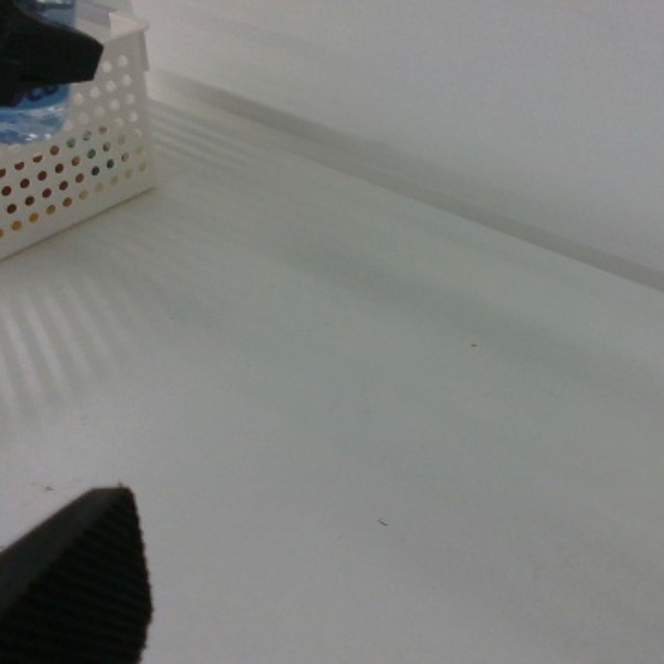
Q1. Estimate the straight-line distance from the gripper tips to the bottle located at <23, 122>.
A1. That's about 39.0 centimetres.

